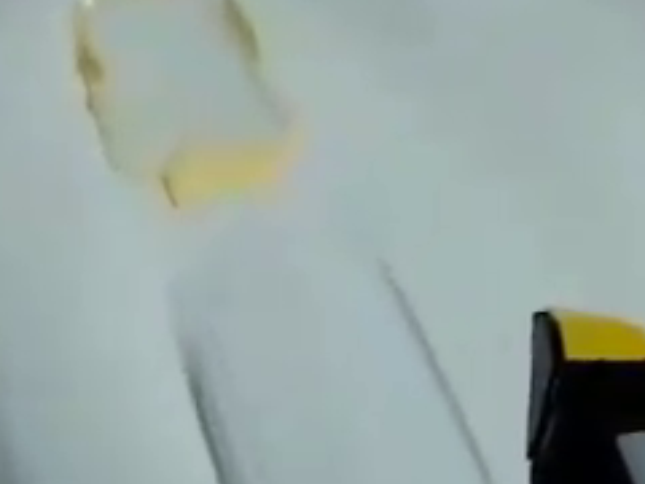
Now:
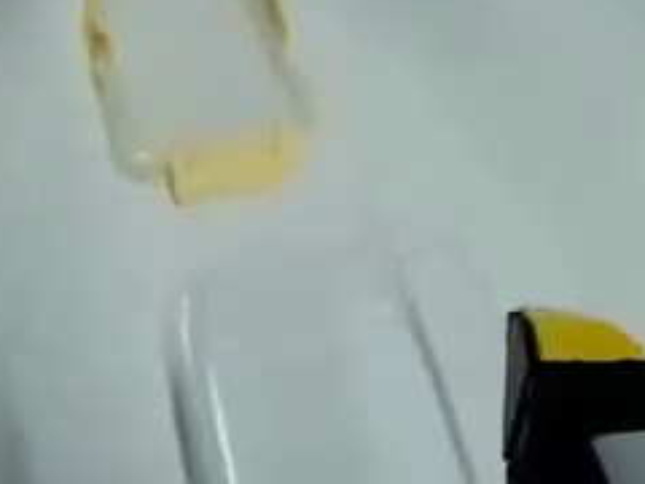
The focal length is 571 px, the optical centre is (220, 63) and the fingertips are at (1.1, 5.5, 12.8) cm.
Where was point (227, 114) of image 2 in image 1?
[212, 126]
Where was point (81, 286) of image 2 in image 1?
[93, 286]
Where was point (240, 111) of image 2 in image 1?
[224, 123]
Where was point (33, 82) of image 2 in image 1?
[29, 109]
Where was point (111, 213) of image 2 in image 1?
[111, 221]
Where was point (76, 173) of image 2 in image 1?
[75, 187]
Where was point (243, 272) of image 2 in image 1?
[240, 265]
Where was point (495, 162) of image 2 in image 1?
[467, 160]
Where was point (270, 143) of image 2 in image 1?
[257, 151]
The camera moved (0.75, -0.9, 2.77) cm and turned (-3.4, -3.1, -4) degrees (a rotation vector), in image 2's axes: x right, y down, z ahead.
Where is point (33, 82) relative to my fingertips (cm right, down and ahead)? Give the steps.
In image 1: (29, 109)
Lens distortion: small
Without the rotation = (29, 109) rotated by (3.4, 3.1, 4) degrees = (62, 62)
Parallax in x = 62 − 33 = 29 px
Pixels from centre = 62 − 220 = -158 px
Depth = (focal length × move right − pixels from centre × move ahead) ÷ parallax = (571 × 0.75 − (-158) × 2.77) ÷ 29 = (428.25 − (-437.66)) ÷ 29 = 865.91 ÷ 29 = 29.9 cm
Right of the camera ≈ -10.2 cm
Down from the camera ≈ 1.0 cm
Offset = (right, down, depth) − fingertips = (-10.2, 1.0, 29.9) − (1.1, 5.5, 12.8) = (-11.3, -4.5, 17.1) cm
Between the fingers? no
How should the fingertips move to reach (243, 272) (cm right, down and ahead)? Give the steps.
In image 1: (240, 265)
Lens distortion: small
Without the rotation = (240, 265) rotated by (3.4, 3.1, 4) degrees = (258, 230)
Parallax in y = 230 − 272 = -42 px
Pixels from centre = 230 − 63 = 167 px
Depth = (focal length × move down − pixels from centre × move ahead) ÷ parallax = (571 × (-0.9) − 167 × 2.77) ÷ (-42) = (-513.9 − 462.59) ÷ (-42) = -976.49 ÷ (-42) = 23.2 cm
Right of the camera ≈ 1.0 cm
Down from the camera ≈ 9.0 cm
Offset = (right, down, depth) − fingertips = (1.0, 9.0, 23.2) − (1.1, 5.5, 12.8) = (-0.1, 3.5, 10.4) cm
Between the fingers? no
